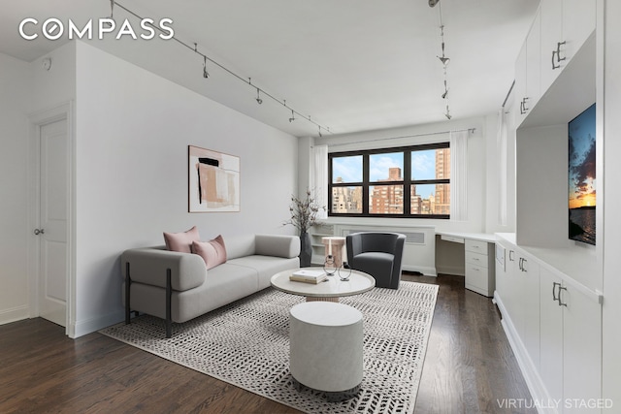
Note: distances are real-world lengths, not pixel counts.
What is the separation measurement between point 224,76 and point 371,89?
5.83ft

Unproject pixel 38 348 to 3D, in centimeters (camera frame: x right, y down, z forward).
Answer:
(-225, 117, 239)

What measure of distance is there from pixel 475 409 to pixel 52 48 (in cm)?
446

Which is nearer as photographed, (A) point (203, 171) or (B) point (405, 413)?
(B) point (405, 413)

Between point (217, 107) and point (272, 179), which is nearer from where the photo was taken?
point (217, 107)

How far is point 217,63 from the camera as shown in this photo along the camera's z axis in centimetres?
302

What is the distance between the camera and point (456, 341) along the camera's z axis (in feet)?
8.24

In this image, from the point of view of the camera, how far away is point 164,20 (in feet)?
7.68

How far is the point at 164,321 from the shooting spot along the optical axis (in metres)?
2.96

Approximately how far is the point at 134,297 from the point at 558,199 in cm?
387

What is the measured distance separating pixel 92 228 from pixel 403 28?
328 centimetres

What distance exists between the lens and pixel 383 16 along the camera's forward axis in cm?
225

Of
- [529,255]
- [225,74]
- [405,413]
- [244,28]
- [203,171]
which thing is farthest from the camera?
[203,171]

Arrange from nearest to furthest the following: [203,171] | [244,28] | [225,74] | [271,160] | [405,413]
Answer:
1. [405,413]
2. [244,28]
3. [225,74]
4. [203,171]
5. [271,160]

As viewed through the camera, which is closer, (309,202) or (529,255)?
(529,255)

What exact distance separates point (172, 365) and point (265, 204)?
10.7 feet

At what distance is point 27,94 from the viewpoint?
302 centimetres

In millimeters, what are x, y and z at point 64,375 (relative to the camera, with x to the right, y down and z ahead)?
(-1708, 1172, 2012)

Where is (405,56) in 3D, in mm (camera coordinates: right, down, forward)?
(926, -1471, 2834)

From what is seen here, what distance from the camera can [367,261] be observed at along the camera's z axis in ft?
13.4

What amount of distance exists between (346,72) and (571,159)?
217 cm

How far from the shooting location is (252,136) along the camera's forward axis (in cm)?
484

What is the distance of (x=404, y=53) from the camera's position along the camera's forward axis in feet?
9.12
